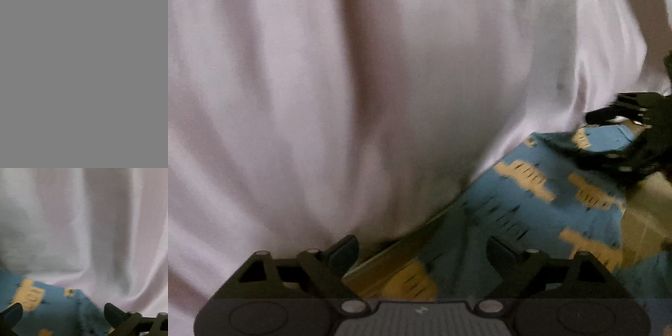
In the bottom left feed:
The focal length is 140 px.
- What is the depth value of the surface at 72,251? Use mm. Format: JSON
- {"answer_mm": 190}
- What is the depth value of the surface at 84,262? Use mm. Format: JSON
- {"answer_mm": 195}
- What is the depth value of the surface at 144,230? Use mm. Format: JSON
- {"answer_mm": 147}
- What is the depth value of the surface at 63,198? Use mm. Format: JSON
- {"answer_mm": 153}
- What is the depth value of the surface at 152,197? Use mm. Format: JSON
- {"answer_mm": 132}
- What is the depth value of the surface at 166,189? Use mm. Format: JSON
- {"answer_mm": 125}
